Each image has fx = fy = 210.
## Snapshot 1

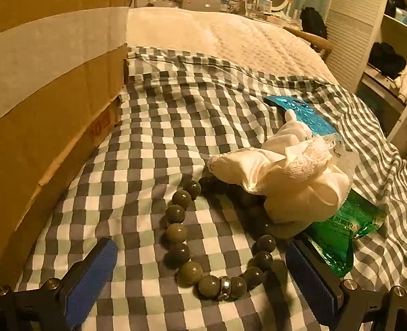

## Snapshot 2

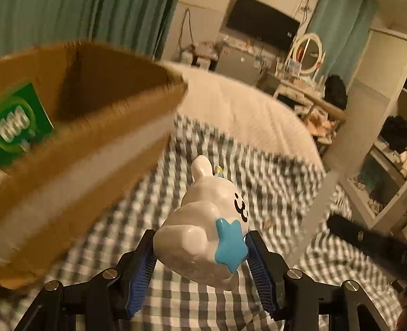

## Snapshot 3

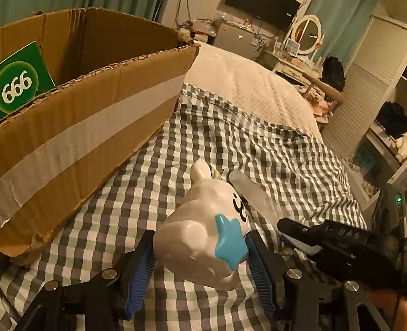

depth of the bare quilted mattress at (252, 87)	46.2 cm
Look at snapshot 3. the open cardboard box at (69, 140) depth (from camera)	10.0 cm
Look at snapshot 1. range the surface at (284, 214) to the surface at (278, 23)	215.8 cm
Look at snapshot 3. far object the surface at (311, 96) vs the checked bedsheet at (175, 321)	The surface at (311, 96)
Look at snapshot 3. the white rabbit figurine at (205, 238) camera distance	8.8 cm
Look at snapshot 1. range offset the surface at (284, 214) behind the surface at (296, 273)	2.9 cm
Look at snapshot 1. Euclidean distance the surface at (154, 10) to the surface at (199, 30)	14.1 cm
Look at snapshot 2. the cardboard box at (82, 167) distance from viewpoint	12.3 cm
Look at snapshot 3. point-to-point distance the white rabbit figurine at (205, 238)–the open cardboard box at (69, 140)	9.2 cm
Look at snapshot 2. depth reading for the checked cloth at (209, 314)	16.7 cm
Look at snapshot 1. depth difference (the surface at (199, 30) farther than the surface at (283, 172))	19.9 cm
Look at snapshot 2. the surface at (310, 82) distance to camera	198.4 cm
